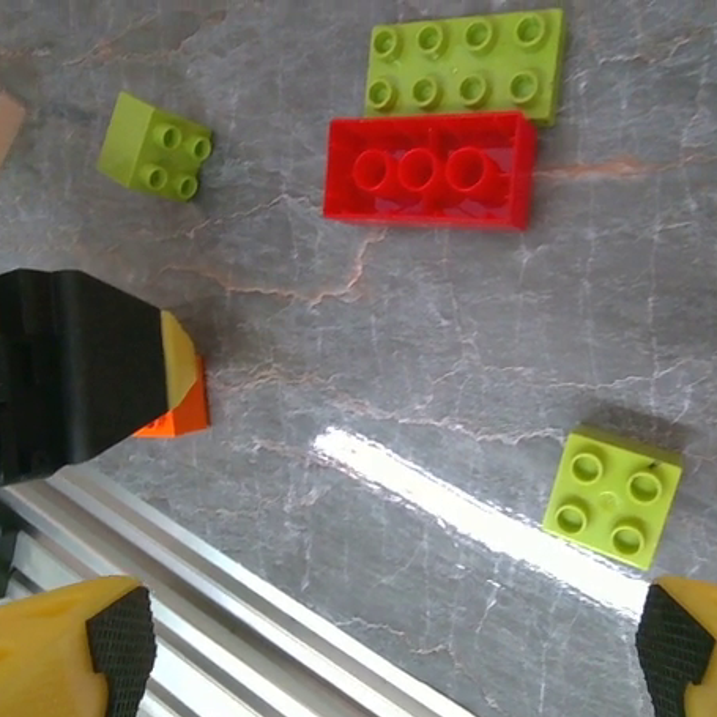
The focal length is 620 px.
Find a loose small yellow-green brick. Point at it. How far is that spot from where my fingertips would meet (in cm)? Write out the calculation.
Where the fingertips would meet: pixel (395, 604), depth ≈ 9.3 cm
Loose small yellow-green brick: pixel (612, 497), depth ≈ 17.4 cm
Forward = object depth − fingertip depth = 17.4 − 9.3 = 8.1 cm
Right of the fingertips ≈ 6.2 cm
Down from the fingertips ≈ 0.0 cm
Distance = √(forward² + right² + down²) = √(8.1² + 6.2² + 0.0²) = 10.2 cm
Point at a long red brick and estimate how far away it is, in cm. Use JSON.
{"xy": [429, 169], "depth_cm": 19.3}
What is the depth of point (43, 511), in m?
0.316
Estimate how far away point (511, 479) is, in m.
0.206
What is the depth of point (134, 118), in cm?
22.6
